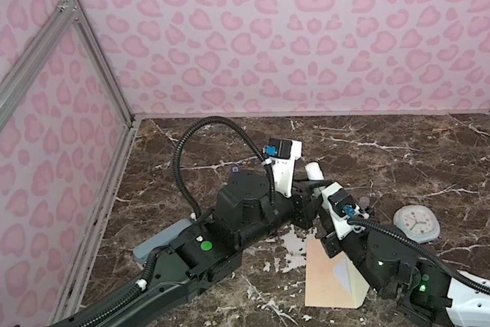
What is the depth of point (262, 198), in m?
0.523
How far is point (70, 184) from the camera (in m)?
0.990
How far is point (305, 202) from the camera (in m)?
0.604
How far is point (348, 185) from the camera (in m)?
1.064
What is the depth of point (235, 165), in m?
1.100
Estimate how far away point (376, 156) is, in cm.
112.9
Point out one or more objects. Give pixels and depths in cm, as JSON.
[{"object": "diagonal aluminium frame bar", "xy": [43, 41], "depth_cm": 83.5}, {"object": "small white alarm clock", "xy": [419, 224], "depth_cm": 95.2}]
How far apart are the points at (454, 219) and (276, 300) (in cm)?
49.2
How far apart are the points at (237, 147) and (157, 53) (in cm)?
35.0
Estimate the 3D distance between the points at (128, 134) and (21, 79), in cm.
48.6
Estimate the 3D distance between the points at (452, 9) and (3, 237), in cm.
114.7
